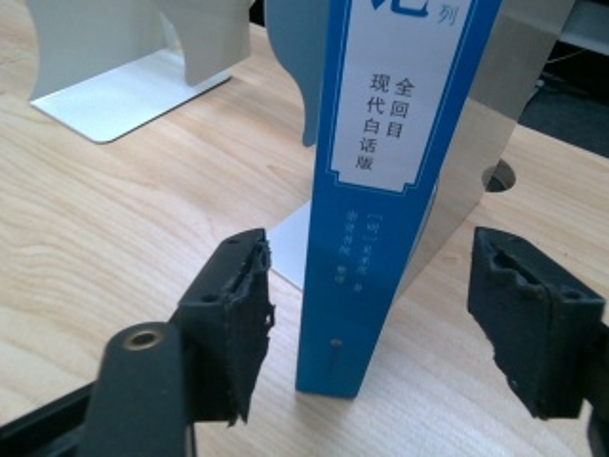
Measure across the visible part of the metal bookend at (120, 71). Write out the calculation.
Real size ≈ 13.9 cm
Endpoints: (39, 71), (227, 71)
Apparent size = 227 − 39 = 188 px
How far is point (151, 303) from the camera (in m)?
0.207
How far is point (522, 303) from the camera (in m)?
0.078
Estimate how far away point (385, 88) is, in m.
0.084
